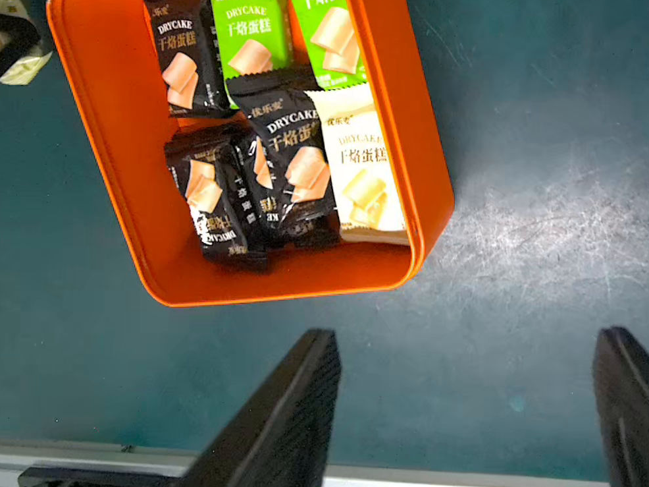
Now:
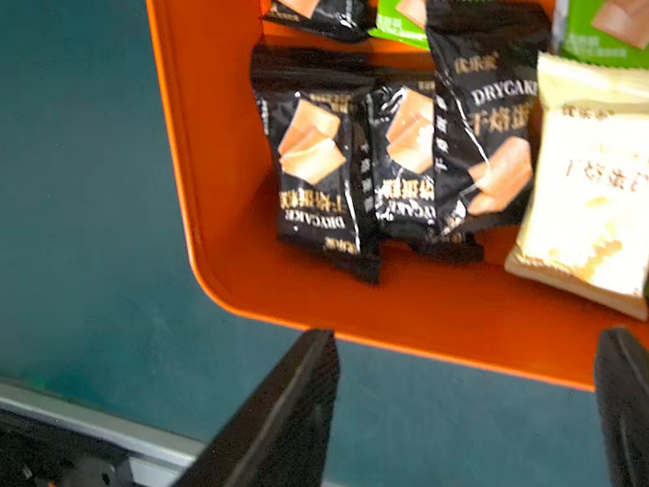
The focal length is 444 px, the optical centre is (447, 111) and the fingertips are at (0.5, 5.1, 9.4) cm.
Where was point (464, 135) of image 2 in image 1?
[276, 153]
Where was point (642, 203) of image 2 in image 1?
[382, 166]
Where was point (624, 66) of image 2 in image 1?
[347, 86]
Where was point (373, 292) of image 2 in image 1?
[265, 277]
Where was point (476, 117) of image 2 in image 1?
[273, 140]
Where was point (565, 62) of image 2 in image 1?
[319, 93]
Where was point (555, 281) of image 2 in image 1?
[368, 237]
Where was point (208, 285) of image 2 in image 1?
[158, 295]
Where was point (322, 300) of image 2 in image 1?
[236, 287]
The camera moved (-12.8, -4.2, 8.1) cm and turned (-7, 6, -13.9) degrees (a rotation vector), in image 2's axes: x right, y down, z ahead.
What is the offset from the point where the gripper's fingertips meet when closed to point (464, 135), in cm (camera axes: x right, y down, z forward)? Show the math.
Same point in image 1: (276, 153)
Lens distortion: small
Without the rotation = (276, 153) rotated by (7, -6, 13.9) degrees = (221, 50)
Shift in x = 221 - 464 = -243 px
Pixels from centre = 221 - 447 = -226 px
Depth = (focal length * move right - pixels from centre * move ahead) / shift = (444 * (-12.8) - (-226) * 8.1) / (-243) = (-5683.2 - (-1830.6)) / (-243) = -3852.6 / (-243) = 15.9 cm
Right of the camera = (x - centre x) * depth / focal length = (464 - 447) * 15.9 / 444 = 0.6 cm
Down from the camera = (y - centre y) * depth / focal length = (135 - 111) * 15.9 / 444 = 0.9 cm
Offset = (right, down, depth) - fingertips = (0.6, 0.9, 15.9) - (0.5, 5.1, 9.4) = (0.1, -4.2, 6.5) cm
Would closing now pinch that exact spot? no
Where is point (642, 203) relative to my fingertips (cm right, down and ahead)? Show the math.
Same point in image 1: (382, 166)
Lens distortion: small
Without the rotation = (382, 166) rotated by (7, -6, 13.9) degrees = (329, 89)
Shift in x = 329 - 642 = -313 px
Pixels from centre = 329 - 447 = -118 px
Depth = (focal length * move right - pixels from centre * move ahead) / shift = (444 * (-12.8) - (-118) * 8.1) / (-313) = (-5683.2 - (-955.8)) / (-313) = -4727.4 / (-313) = 15.1 cm
Right of the camera ~ 6.6 cm
Down from the camera ~ 2.9 cm
Offset = (right, down, depth) - fingertips = (6.6, 2.9, 15.1) - (0.5, 5.1, 9.4) = (6.1, -2.2, 5.7) cm
Would closing now pinch that exact spot? no
